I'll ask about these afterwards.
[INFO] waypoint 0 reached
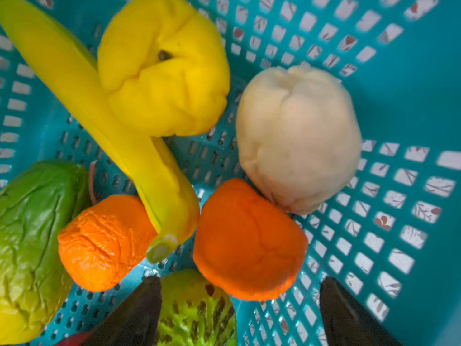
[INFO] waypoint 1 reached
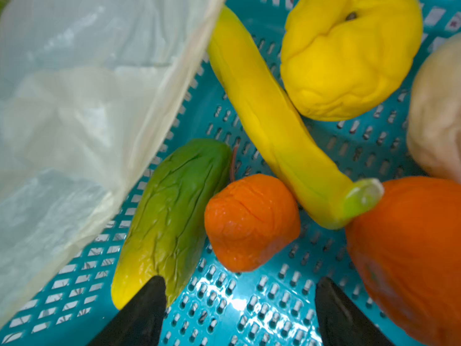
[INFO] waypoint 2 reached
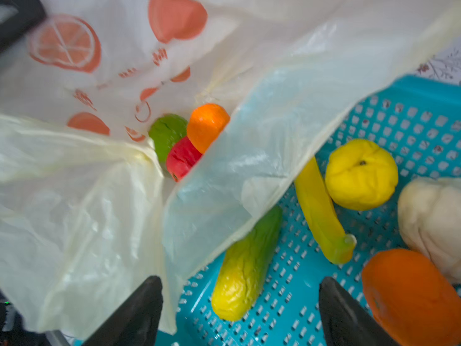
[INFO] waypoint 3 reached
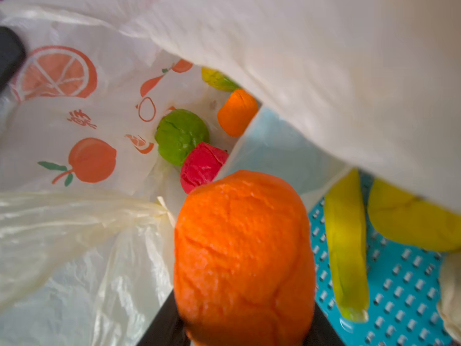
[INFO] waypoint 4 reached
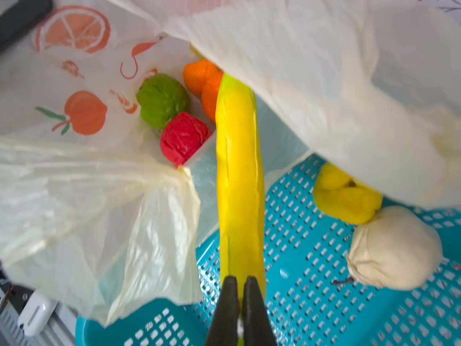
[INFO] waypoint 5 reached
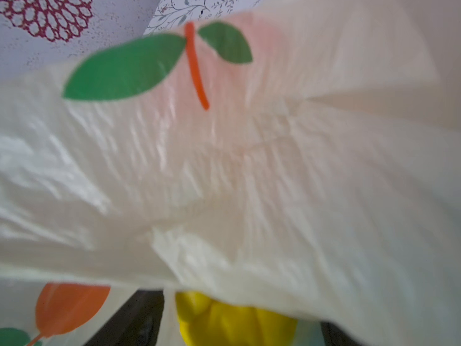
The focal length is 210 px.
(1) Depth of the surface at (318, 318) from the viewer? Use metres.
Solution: 0.090 m
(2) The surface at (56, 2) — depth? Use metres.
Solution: 0.422 m
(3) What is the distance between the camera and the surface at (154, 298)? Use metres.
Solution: 0.087 m
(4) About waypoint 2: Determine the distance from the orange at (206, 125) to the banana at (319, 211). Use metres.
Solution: 0.152 m
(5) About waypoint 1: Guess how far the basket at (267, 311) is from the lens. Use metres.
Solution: 0.148 m
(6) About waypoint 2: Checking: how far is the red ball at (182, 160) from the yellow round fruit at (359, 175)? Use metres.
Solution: 0.200 m
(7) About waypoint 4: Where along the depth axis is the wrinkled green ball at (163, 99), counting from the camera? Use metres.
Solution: 0.287 m
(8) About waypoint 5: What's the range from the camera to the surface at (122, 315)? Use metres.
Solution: 0.072 m
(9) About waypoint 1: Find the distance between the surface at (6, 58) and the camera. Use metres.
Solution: 0.085 m
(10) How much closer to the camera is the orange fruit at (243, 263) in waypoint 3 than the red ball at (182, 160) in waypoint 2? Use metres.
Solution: 0.207 m
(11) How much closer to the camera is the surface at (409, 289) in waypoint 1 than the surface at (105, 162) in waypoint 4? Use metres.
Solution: 0.033 m
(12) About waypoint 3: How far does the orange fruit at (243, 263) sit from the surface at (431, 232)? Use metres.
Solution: 0.150 m
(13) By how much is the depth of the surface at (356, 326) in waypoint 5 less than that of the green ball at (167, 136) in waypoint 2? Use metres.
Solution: 0.252 m
